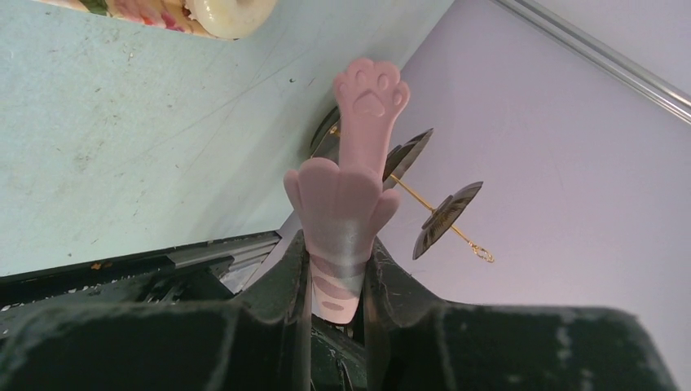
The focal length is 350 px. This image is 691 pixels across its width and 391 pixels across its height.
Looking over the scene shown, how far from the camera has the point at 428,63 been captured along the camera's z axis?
0.783 m

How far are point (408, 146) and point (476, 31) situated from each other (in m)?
0.415

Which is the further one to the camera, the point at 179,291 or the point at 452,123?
the point at 452,123

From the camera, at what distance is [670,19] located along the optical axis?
1.948 ft

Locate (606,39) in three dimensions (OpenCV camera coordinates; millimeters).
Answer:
(507, -308, 679)

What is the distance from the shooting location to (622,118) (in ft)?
2.317

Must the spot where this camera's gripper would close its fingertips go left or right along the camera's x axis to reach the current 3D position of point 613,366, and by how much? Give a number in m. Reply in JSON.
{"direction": "right", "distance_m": 0.026}

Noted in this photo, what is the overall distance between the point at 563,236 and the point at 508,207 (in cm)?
12.3

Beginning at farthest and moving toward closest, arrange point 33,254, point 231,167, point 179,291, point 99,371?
point 179,291 → point 231,167 → point 33,254 → point 99,371

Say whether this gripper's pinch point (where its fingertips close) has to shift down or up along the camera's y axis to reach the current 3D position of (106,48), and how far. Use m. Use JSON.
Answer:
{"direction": "up", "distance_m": 0.105}

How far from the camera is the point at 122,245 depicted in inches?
13.63

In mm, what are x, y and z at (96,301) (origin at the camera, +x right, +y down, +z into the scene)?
(-267, 112, 367)

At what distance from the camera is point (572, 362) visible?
0.030 meters

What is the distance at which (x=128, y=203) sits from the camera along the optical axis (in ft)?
1.024

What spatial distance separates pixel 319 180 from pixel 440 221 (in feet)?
1.564

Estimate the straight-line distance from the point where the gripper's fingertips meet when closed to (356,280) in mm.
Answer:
29

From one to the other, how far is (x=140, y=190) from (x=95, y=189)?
4.6 centimetres

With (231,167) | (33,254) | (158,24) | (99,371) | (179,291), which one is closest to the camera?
(99,371)

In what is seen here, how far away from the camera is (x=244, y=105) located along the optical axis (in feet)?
1.185

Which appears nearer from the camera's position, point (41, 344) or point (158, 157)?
point (41, 344)

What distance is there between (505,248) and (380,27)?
1.693 feet

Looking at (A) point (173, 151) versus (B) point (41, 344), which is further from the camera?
(A) point (173, 151)

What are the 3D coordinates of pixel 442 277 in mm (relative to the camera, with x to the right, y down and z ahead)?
(207, 178, 770)

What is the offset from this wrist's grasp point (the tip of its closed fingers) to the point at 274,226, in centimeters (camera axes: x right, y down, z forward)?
(-15.3, 4.5, 58.7)

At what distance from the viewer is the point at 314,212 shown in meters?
0.101

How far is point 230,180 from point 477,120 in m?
0.555

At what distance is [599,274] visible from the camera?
71.0cm
